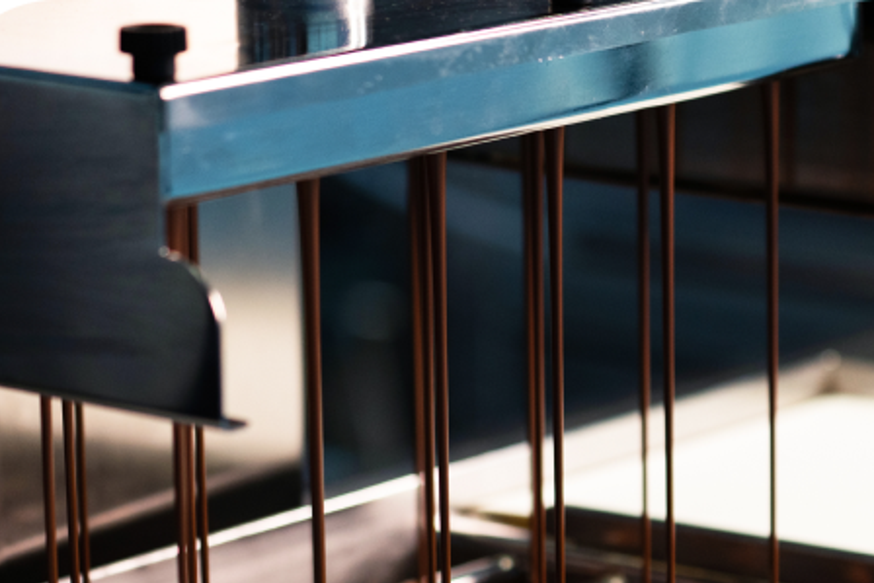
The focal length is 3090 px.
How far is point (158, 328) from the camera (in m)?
0.930
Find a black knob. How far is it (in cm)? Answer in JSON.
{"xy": [153, 49], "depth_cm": 94.0}
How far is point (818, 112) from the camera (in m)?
1.326
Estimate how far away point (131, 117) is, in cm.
92.5
